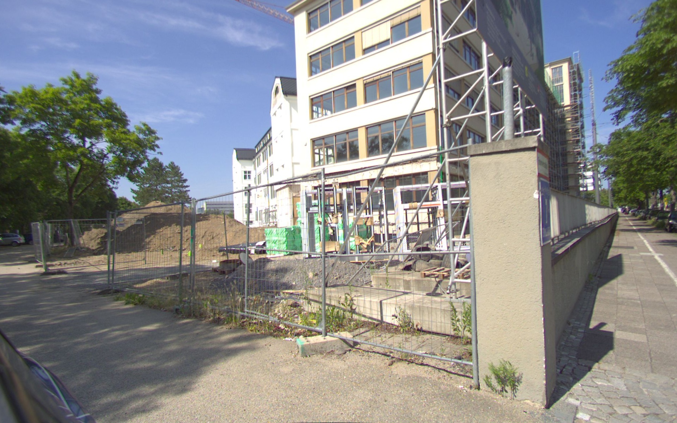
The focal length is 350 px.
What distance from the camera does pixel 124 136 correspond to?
2283 cm

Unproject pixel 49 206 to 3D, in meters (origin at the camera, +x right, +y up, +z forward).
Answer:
(-40.95, 0.58, 50.79)

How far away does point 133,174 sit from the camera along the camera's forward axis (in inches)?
977

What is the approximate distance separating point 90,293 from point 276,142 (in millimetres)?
40492

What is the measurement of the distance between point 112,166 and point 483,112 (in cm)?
2375

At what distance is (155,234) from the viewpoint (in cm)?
2311

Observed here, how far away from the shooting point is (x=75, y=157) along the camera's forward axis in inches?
831

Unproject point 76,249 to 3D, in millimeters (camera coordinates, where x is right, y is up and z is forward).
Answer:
(-16518, -2420, 22646)

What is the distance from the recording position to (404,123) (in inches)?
184

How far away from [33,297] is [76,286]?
1601 millimetres

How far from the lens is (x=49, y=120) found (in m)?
21.7

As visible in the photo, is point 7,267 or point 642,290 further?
point 7,267

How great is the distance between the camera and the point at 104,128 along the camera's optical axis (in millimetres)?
23539

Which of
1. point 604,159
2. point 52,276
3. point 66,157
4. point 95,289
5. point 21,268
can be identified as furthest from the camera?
point 604,159

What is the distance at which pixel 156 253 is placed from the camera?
20.4 meters

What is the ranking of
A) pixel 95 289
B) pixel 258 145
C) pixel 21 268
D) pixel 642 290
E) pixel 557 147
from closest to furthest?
pixel 642 290 < pixel 95 289 < pixel 21 268 < pixel 557 147 < pixel 258 145

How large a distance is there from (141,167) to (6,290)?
14.3 m

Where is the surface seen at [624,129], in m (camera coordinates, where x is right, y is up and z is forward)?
(17.08, 4.62, 20.60)

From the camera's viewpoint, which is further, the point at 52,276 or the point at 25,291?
the point at 52,276

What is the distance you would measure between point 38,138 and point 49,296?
19778mm

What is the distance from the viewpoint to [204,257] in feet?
59.1

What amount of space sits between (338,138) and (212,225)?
13.4 metres

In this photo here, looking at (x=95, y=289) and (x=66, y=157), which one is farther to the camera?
(x=66, y=157)
